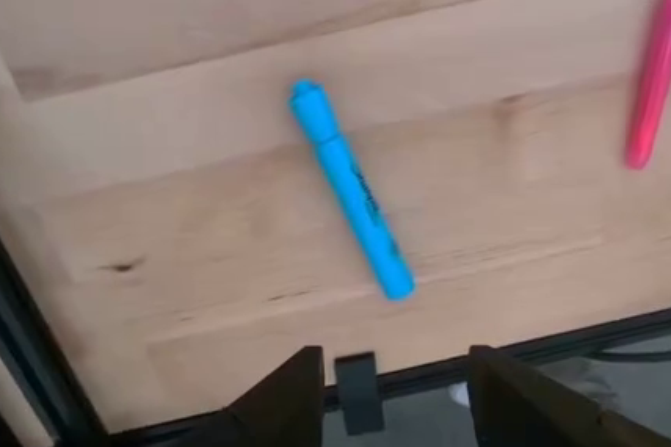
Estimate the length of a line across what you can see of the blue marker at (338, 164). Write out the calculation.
Physical span ≈ 12.4 cm
Endpoints: (299, 81), (402, 298)
Span in pixels = √((402 - 299)² + (298 - 81)²) = 240 px
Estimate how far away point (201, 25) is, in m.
0.231
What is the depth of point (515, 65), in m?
0.251
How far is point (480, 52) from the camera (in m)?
0.247
